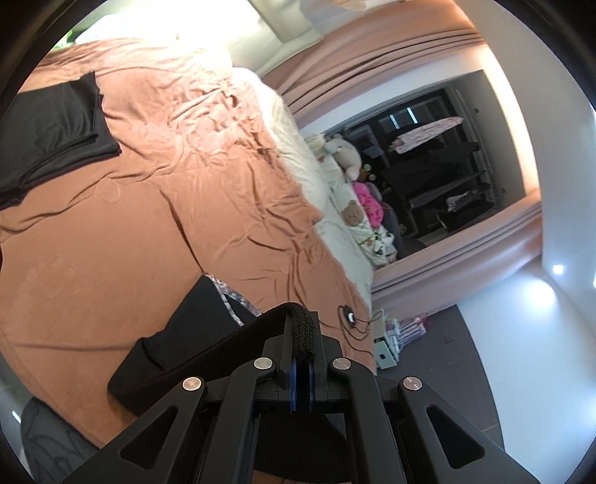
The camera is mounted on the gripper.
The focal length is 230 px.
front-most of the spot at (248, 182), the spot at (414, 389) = The spot at (414, 389)
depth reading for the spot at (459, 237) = 1515 mm
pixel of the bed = (111, 230)
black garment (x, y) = (194, 335)
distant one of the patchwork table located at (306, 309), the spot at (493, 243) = Not in this picture
